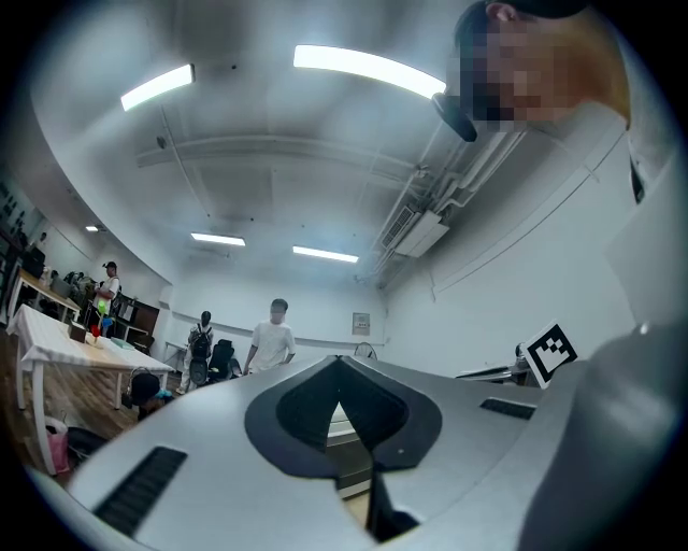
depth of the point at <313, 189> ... 8.2ft
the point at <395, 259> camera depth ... 12.0ft
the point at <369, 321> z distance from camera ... 13.7ft
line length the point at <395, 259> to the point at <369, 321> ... 5.7ft
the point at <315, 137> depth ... 5.8ft
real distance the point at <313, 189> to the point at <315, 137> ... 2.8ft
